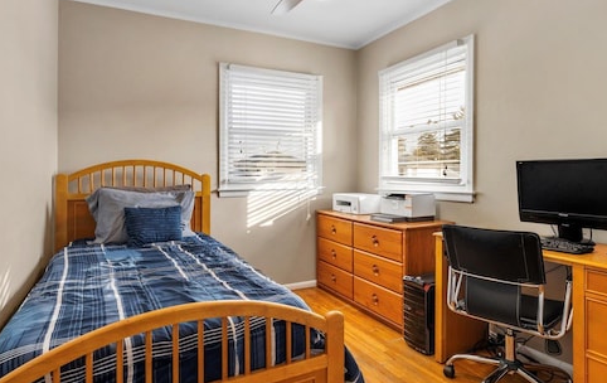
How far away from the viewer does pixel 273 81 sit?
3.78 metres

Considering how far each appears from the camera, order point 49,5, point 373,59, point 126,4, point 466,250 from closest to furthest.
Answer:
point 466,250, point 49,5, point 126,4, point 373,59

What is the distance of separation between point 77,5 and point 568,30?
3427mm

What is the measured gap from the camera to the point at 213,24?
11.6ft

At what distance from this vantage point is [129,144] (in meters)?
3.22

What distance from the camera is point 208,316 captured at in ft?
3.94

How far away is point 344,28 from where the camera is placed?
12.1 feet

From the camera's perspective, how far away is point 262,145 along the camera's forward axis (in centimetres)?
376

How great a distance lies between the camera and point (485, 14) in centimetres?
281

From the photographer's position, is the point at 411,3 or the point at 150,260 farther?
the point at 411,3

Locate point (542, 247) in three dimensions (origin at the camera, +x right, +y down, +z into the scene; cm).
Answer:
(115, 27, 192)

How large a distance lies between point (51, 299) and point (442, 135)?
112 inches

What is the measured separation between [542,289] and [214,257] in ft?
5.50

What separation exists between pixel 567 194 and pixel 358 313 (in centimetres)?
184

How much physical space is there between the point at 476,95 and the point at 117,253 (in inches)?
106

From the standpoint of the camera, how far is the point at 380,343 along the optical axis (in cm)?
274

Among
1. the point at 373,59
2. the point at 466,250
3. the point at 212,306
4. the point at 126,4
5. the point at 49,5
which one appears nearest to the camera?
the point at 212,306

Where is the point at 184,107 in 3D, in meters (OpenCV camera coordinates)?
(-1.04, -0.73, 3.42)

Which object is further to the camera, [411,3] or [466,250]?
[411,3]

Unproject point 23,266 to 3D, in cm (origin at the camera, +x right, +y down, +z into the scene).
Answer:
(-148, 39, 203)

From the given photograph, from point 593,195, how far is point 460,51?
1.50 m

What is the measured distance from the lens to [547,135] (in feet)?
8.02

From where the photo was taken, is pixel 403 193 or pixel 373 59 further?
pixel 373 59
